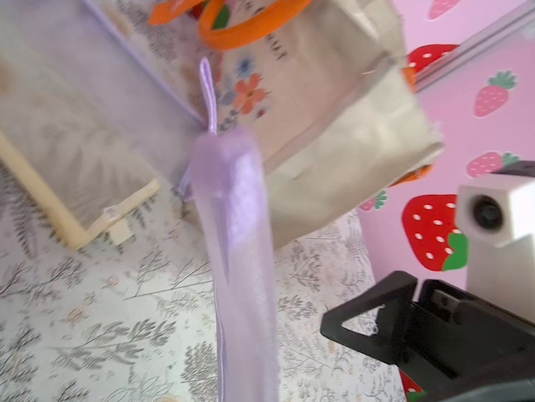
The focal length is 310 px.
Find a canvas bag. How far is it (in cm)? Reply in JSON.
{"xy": [309, 82], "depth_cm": 29.3}
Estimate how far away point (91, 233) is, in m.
0.275
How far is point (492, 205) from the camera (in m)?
0.164
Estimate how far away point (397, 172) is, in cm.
33.3
